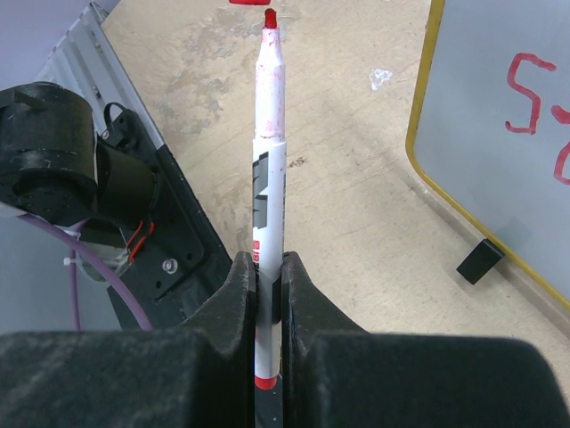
So how far away from us is the spot at pixel [262, 85] in this picture, in millimeters?

110 mm

For the uncapped red marker near [271, 160] and the spot at pixel [330, 326], how much farther from the camera is the first, in millimeters?

28 mm

How far does the spot at pixel [449, 215] lie from the point of view of this shot, in millimeters?

250 mm

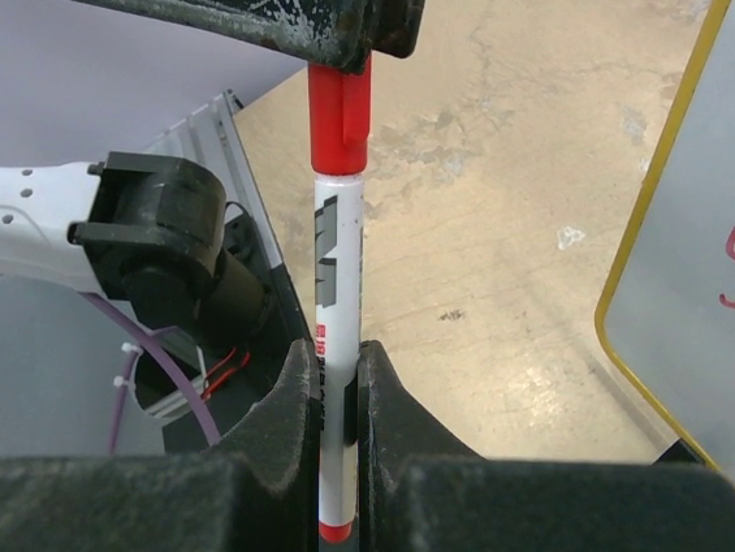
So how far away from us is the spot at pixel [271, 246] in this picture, in millimeters?

460 mm

How far does the marker near [334, 246] lie from the point of view of this shot, in millimeters?

107 mm

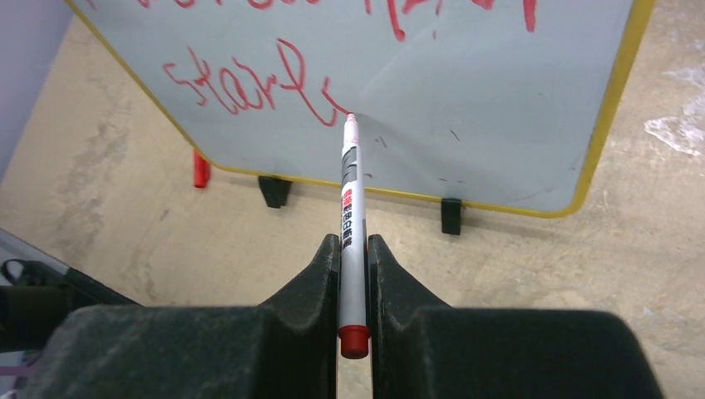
So how far away from us is the board near [499, 109] in this picture, in millimeters?

166 mm

How far does the spot at pixel [495, 174] lie from the point of view of this shot, in millimeters?

204 mm

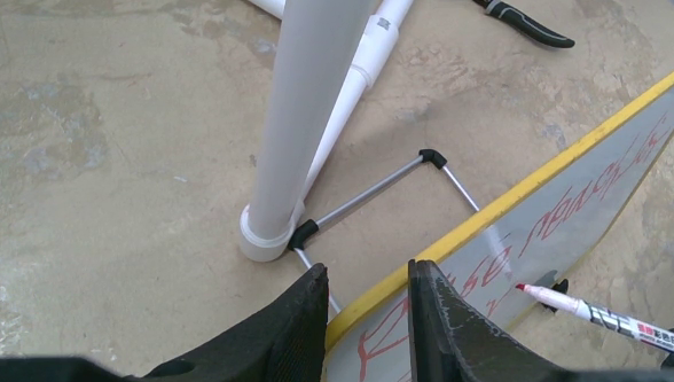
So how far away from us is the spot at pixel [315, 295] in this picture, in millimeters?

116 mm

How far does the spot at pixel [371, 255] lie from the point of view of this shot, in millimeters?

376 mm

